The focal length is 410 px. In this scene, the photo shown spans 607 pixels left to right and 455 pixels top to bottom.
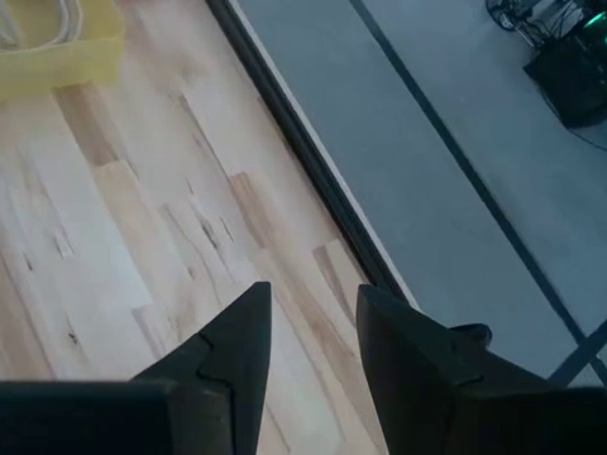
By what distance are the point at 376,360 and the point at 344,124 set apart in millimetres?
1792

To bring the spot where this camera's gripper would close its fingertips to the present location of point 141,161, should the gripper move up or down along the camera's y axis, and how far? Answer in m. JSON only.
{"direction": "up", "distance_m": 0.089}

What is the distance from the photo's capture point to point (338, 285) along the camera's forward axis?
1.538 feet

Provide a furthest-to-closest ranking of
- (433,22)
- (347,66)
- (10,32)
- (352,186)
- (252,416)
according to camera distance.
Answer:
1. (433,22)
2. (347,66)
3. (352,186)
4. (10,32)
5. (252,416)

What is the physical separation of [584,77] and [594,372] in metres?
1.58

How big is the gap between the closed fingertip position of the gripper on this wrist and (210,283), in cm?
31.7

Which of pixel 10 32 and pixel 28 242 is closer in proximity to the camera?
pixel 28 242

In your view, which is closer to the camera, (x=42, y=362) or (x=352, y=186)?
(x=42, y=362)

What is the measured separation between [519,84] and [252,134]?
2486mm

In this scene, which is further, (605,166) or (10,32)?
(605,166)

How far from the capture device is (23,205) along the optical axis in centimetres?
36.2

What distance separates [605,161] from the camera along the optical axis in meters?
2.53

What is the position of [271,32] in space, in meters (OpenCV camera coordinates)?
(-0.148, -0.881, 1.850)

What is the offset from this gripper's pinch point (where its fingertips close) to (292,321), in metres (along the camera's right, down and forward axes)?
(-0.015, 0.079, 0.321)

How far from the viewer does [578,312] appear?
1958mm

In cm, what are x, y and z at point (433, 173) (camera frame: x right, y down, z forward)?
(58.4, -24.3, 191.4)

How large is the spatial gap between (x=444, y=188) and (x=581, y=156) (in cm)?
112.0

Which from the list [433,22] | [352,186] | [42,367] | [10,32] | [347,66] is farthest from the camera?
[433,22]

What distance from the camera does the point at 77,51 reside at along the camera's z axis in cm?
38.5

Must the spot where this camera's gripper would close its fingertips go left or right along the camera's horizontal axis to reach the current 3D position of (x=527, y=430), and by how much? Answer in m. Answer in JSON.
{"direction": "right", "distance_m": 0.022}

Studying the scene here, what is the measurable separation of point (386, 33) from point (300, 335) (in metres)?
2.11

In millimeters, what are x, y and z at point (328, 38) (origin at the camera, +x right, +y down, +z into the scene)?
(115, -904, 1983)

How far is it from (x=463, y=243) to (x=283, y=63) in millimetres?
1105

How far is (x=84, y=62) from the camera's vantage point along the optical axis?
403 millimetres

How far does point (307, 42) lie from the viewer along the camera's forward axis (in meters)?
1.92

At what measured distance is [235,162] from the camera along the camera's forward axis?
1.547 ft

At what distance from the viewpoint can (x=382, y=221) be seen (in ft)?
5.54
